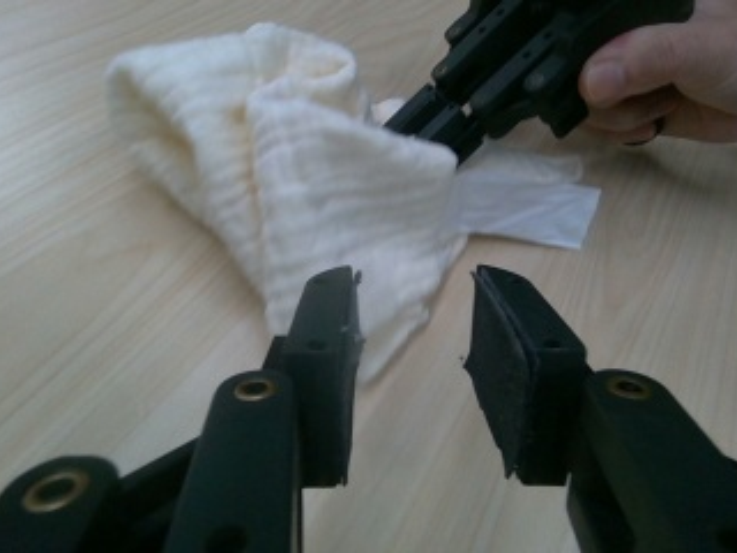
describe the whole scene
A rumpled off-white cloth with a white tag-like strip lies on a light wood-grain surface. The open black jaws of a gripper are in the foreground, and at the top right a hand holds a second black gripper-like tool whose tips touch the cloth. The image is a bit blurry.

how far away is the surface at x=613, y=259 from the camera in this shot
239 mm

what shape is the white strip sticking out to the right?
Flat and roughly rectangular

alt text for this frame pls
A black gripper faces a crumpled cream cloth on a wooden surface while a hand holds another black tool against the cloth.

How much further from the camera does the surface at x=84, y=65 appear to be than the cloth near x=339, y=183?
65 mm

